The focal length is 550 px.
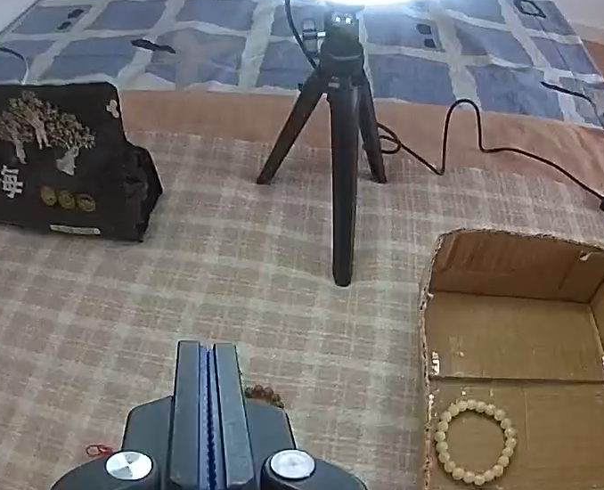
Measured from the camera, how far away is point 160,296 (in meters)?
0.41

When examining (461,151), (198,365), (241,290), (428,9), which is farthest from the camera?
(428,9)

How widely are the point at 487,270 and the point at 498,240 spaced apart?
2.9 cm

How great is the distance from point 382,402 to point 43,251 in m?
0.31

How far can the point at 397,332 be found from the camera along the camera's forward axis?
1.334ft

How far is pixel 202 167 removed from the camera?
1.707 ft

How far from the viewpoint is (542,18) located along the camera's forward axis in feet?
2.92

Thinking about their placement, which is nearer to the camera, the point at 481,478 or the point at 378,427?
the point at 481,478

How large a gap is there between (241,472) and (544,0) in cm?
113.8

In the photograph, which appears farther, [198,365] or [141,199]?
[141,199]

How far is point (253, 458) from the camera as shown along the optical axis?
0.09 meters

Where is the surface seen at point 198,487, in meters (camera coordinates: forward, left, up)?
(0.078, 0.015, -0.038)

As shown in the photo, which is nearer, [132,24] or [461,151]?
[461,151]

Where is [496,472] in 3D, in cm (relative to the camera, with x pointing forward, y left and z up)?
(32.2, -13.2, -14.7)

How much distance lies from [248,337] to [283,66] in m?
0.42

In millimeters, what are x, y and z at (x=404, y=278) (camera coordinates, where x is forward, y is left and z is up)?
(444, -84, -27)

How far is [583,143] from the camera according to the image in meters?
0.58

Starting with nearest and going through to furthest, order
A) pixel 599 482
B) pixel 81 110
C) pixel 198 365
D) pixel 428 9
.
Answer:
pixel 198 365 → pixel 599 482 → pixel 81 110 → pixel 428 9

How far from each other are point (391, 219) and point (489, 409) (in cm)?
19.7

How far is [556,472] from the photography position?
325 mm

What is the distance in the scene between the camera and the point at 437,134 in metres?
0.58

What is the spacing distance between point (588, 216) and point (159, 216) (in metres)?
0.42

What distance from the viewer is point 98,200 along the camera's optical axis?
0.42 m
